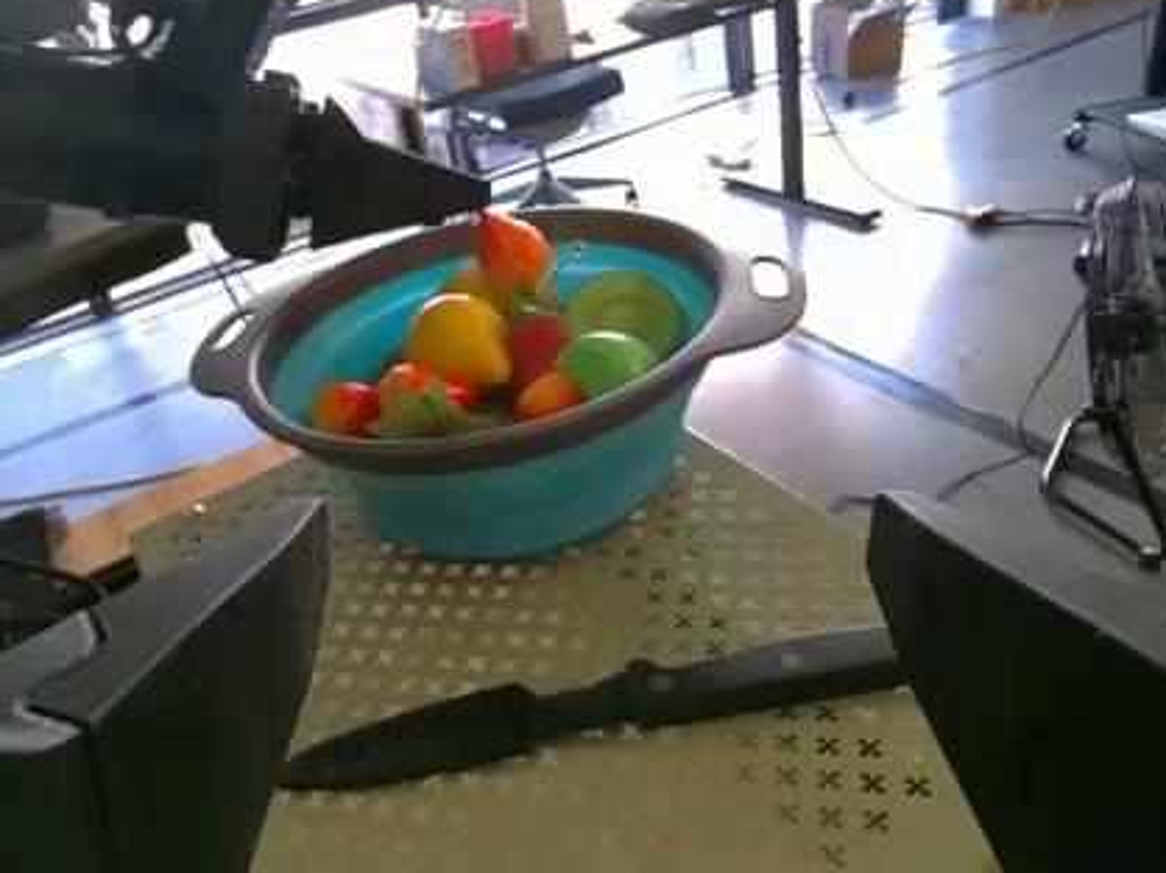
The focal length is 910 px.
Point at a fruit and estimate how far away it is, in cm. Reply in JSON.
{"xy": [609, 358], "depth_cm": 33.1}
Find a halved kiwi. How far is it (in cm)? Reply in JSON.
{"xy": [620, 302], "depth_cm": 38.2}
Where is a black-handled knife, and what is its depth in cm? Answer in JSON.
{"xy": [478, 729], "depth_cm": 27.6}
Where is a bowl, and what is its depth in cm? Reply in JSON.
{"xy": [497, 495], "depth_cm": 30.4}
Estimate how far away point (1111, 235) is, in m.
1.536
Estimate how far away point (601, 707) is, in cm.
27.6
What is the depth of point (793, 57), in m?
2.950
